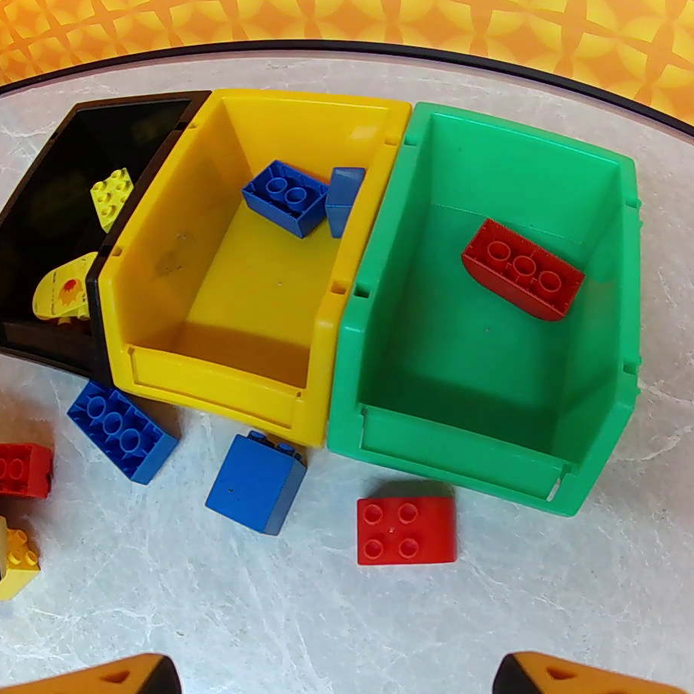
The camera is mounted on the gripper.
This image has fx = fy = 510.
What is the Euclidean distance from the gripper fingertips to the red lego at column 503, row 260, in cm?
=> Something like 22 cm.
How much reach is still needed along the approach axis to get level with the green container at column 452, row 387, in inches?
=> Around 7 in forward.
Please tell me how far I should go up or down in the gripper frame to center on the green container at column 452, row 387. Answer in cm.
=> It's 2 cm down in the gripper's frame.
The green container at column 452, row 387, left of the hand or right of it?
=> For the green container at column 452, row 387, it's right.
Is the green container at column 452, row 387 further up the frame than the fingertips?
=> Yes.
